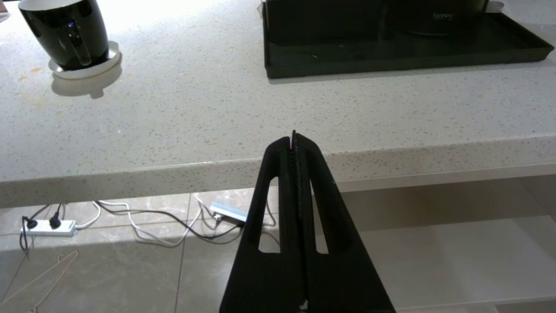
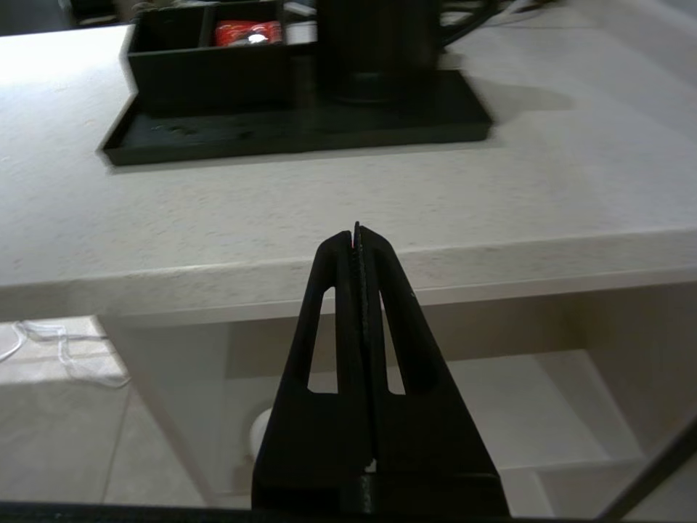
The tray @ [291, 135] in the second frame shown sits 0.445 m from the camera.
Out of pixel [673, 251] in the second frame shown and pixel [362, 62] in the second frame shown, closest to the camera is pixel [673, 251] in the second frame shown.
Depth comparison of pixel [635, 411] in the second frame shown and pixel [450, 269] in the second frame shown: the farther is pixel [635, 411] in the second frame shown.
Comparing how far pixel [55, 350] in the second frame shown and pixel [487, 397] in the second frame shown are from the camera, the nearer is pixel [487, 397] in the second frame shown.
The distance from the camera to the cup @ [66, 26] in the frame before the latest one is 0.401 m.
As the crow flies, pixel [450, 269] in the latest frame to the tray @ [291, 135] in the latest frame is 0.206 m.
